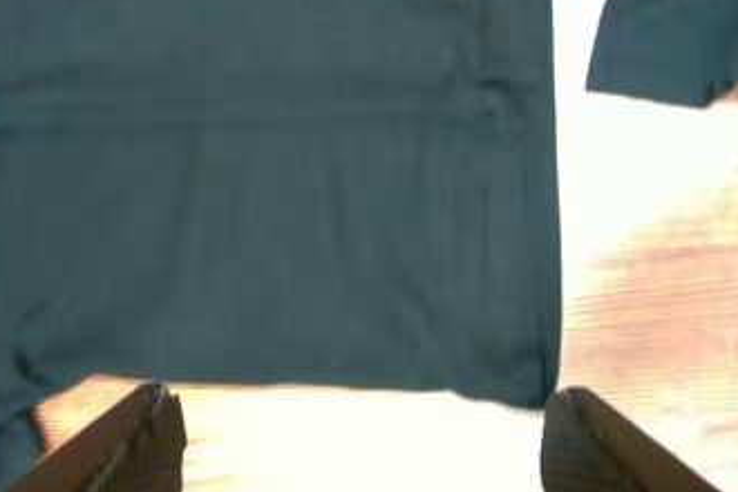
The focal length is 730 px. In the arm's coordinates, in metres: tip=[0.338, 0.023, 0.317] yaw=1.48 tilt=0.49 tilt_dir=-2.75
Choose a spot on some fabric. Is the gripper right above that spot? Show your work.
Fabric: at (155, 153)
Where the gripper would land: (500, 223)
Offset right in the picture ≈ -0.222 m
Offset up in the picture ≈ 0.039 m
Picture right, in the arm's axes = (cos(yaw), sin(yaw)) = (cos(1.48), sin(1.48)) = (0.091, 0.996)
Picture up, in the arm's axes = (-sin(yaw), cos(yaw)) = (-0.996, 0.091)
Move = offset right × picture right + offset up × picture up = -0.222 × (0.091, 0.996) + 0.039 × (-0.996, 0.091) = (-0.059, -0.218) m
Target = tip + move = (0.338, 0.023) + (-0.059, -0.218) = (0.279, -0.195) m
Length of the move = √((-0.059)² + (-0.218)²) = 0.226 m
Lined up (within 0.02 m)? 0.226 ≥ 0.02, so no
